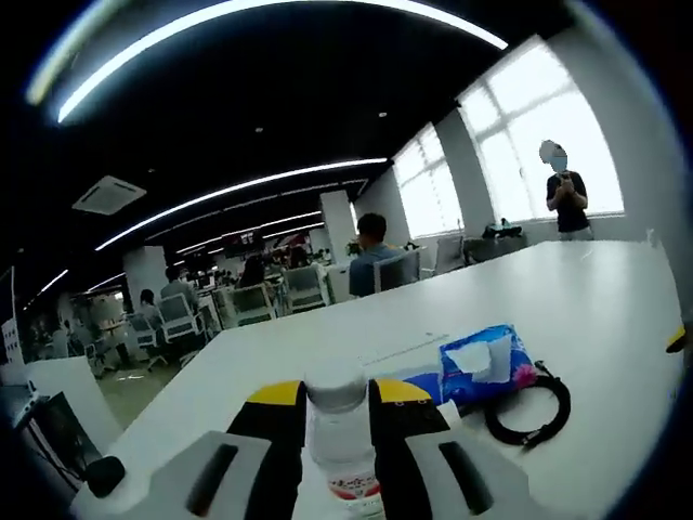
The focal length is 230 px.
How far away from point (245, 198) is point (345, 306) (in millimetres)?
4940

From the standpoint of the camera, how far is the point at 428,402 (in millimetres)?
81

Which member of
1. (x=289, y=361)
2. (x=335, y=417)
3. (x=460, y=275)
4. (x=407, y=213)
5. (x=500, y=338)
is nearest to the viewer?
(x=335, y=417)

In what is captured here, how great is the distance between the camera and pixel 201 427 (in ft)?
0.941

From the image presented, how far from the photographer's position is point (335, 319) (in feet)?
2.736

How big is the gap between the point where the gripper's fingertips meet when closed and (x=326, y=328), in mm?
641

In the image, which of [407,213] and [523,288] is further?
[407,213]

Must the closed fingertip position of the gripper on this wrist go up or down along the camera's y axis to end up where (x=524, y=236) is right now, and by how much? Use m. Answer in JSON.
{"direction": "up", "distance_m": 0.460}

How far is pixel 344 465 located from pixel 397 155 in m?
5.068

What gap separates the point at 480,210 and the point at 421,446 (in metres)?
3.159

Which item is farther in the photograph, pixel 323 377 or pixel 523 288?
pixel 523 288

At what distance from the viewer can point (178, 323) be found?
7.691 feet

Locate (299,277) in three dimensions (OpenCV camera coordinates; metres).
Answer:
(-0.543, 0.032, 2.838)

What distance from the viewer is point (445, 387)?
246mm

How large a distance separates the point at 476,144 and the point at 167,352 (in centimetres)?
535.7

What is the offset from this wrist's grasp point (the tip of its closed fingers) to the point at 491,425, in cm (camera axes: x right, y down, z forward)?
(18.1, 12.9, 6.3)

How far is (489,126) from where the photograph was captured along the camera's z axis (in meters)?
1.809

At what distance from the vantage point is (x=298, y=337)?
2.365 ft

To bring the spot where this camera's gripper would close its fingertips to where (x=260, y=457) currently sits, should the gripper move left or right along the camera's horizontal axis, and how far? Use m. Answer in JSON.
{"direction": "left", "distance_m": 0.022}

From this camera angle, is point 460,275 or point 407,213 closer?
point 460,275

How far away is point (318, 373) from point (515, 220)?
109.08 inches

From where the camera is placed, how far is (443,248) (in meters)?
2.348

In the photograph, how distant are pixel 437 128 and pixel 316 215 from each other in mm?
3812

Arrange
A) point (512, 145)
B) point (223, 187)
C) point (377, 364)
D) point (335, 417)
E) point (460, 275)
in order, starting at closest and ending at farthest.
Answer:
point (335, 417) → point (377, 364) → point (460, 275) → point (512, 145) → point (223, 187)

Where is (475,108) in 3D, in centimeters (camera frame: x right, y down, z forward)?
(161.8, -202.3, 187.1)

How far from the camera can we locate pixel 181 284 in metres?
2.503

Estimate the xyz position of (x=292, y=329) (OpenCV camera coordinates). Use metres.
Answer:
(-0.183, 0.200, 0.814)
